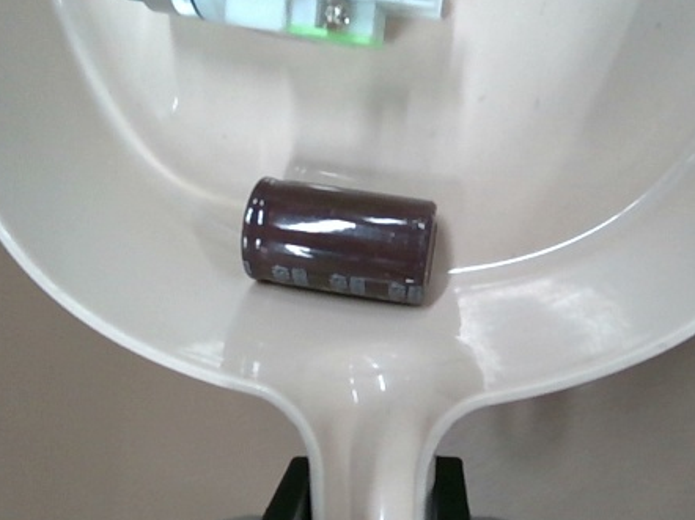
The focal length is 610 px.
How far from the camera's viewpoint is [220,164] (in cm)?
18.8

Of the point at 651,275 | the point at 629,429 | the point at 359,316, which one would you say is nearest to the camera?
the point at 651,275

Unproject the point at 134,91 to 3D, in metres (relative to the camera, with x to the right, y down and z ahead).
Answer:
(-0.062, -0.049, 0.187)

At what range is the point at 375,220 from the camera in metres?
0.170

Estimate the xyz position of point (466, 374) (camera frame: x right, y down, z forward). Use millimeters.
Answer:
(30, 29, 149)

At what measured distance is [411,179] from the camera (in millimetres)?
180

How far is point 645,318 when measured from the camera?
0.140m

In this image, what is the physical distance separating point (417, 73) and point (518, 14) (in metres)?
0.031

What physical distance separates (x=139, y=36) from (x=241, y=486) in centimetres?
22.9

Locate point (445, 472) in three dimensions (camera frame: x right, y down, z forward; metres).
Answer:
(0.024, 0.052, 0.146)

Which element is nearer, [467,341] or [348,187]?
[467,341]

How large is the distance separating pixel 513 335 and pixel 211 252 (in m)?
0.088

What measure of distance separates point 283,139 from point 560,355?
0.332 ft

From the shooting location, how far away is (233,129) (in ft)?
0.615

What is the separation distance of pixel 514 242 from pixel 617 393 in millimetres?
122

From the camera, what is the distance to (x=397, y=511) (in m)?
0.133

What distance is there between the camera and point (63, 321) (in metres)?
0.353

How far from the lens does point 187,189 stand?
0.613 feet

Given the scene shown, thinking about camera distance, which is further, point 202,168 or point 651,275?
point 202,168

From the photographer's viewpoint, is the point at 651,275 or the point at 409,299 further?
the point at 409,299

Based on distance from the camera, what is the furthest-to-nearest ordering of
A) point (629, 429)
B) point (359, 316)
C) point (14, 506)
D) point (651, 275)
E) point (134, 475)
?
point (14, 506) > point (134, 475) > point (629, 429) > point (359, 316) > point (651, 275)

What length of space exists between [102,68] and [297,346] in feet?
0.326

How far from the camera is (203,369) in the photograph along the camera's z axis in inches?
5.72
